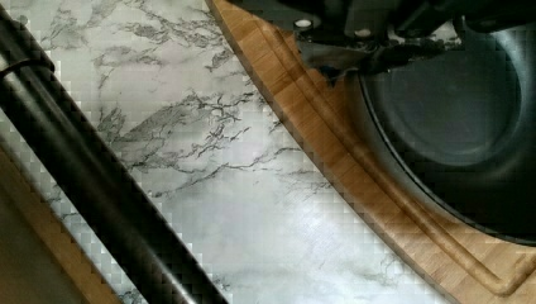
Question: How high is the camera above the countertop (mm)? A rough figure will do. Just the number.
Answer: 231

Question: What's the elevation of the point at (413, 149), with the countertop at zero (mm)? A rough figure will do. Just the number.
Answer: 16

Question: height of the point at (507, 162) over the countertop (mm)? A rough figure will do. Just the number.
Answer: 21

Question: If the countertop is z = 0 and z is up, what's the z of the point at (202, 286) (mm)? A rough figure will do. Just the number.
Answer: 82

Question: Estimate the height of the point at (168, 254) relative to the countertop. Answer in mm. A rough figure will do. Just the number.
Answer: 84

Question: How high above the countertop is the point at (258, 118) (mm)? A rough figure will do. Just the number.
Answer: 0

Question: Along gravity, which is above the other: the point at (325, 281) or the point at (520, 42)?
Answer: point at (520, 42)

